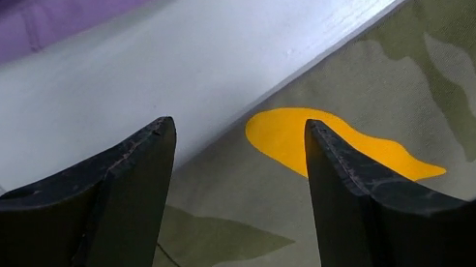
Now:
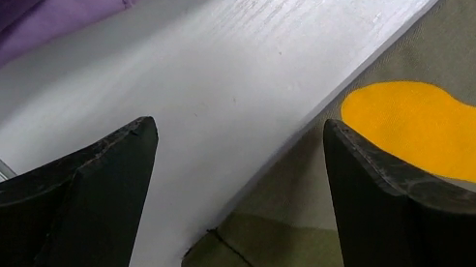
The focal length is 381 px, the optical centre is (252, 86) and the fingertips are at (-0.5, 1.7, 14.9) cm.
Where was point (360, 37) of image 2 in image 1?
[273, 65]
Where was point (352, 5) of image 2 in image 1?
[269, 36]
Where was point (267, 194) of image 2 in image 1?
[175, 188]
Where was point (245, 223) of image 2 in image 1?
[164, 211]
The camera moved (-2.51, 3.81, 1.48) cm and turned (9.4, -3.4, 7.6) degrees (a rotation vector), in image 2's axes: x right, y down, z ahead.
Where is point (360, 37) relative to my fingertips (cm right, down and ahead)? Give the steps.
Match in image 1: (273, 65)
Lens distortion: small
With the camera's turn undone = (273, 65) rotated by (-9.4, 3.4, -7.6) degrees = (297, 123)
Parallax in y = 123 - 37 = 86 px
Pixels from centre = 123 - 86 = 37 px
Depth = (focal length × move down - pixels from centre × move ahead) / parallax = (381 × 3.81 - 37 × 1.48) / 86 = (1451.61 - 54.76) / 86 = 1396.85 / 86 = 16.2 cm
Right of the camera = (x - centre x) × depth / focal length = (360 - 252) × 16.2 / 381 = 4.6 cm
Down from the camera = (y - centre y) × depth / focal length = (37 - 86) × 16.2 / 381 = -2.1 cm
Offset = (right, down, depth) - fingertips = (4.6, -2.1, 16.2) - (-0.5, 1.7, 14.9) = (5.1, -3.8, 1.3) cm
Between the fingers? no
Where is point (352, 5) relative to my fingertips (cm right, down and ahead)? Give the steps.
Match in image 1: (269, 36)
Lens distortion: small
With the camera's turn undone = (269, 36) rotated by (-9.4, 3.4, -7.6) degrees = (289, 95)
Parallax in y = 95 - 5 = 90 px
Pixels from centre = 95 - 86 = 9 px
Depth = (focal length × move down - pixels from centre × move ahead) / parallax = (381 × 3.81 - 9 × 1.48) / 90 = (1451.61 - 13.32) / 90 = 1438.29 / 90 = 16.0 cm
Right of the camera = (x - centre x) × depth / focal length = (352 - 252) × 16.0 / 381 = 4.2 cm
Down from the camera = (y - centre y) × depth / focal length = (5 - 86) × 16.0 / 381 = -3.4 cm
Offset = (right, down, depth) - fingertips = (4.2, -3.4, 16.0) - (-0.5, 1.7, 14.9) = (4.7, -5.1, 1.1) cm
Between the fingers? no
